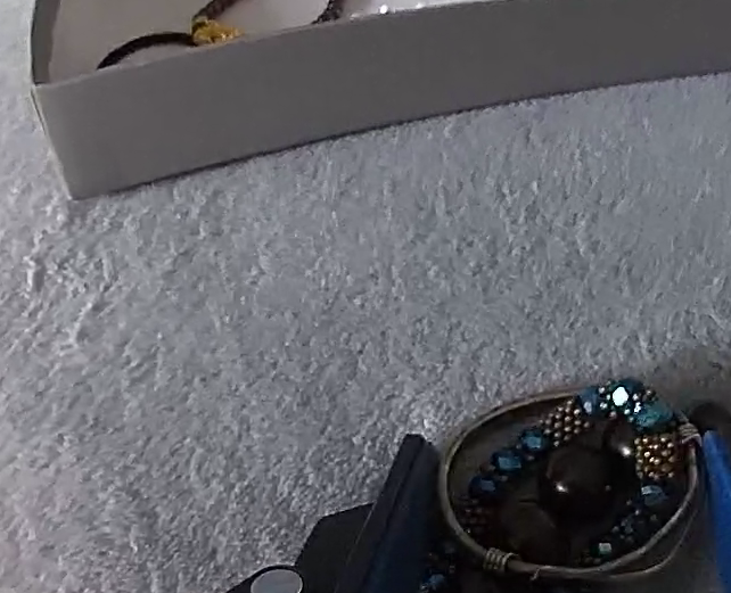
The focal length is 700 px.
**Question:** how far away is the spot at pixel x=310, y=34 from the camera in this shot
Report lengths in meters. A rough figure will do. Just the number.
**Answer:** 0.16

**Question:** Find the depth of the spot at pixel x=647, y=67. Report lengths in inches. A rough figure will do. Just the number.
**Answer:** 8

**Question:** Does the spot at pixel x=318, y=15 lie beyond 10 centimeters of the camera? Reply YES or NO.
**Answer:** YES

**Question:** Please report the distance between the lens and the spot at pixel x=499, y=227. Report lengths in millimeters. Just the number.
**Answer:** 166

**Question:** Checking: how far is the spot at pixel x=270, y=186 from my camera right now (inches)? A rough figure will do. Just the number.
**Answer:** 7

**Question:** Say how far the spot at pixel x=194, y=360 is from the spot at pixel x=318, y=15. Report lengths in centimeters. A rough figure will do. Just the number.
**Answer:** 14

